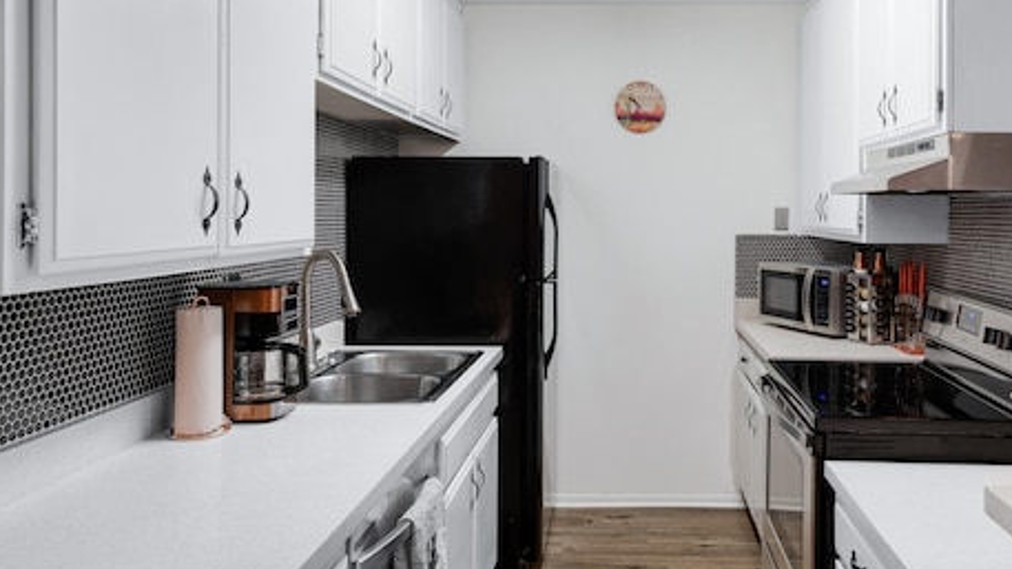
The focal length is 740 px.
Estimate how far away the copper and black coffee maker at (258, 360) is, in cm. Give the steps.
Endpoints: (251, 280), (251, 423)
Actual span ≈ 35.5 cm
Apparent span = 423 - 280 = 143 px
Depth = focal length × actual span / apparent span = 740 × 35.5 / 143 = 183.7 cm
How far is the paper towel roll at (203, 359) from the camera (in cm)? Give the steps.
Endpoints: (200, 296), (199, 438)
Actual span ≈ 33.0 cm
Apparent span = √((200 - 199)² + (438 - 296)²) = 142 px
Depth = focal length × actual span / apparent span = 740 × 33.0 / 142 = 172.0 cm
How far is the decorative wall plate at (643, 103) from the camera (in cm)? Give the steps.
Endpoints: (640, 79), (640, 134)
Actual span ≈ 26.7 cm
Apparent span = 134 - 79 = 55 px
Depth = focal length × actual span / apparent span = 740 × 26.7 / 55 = 359.2 cm
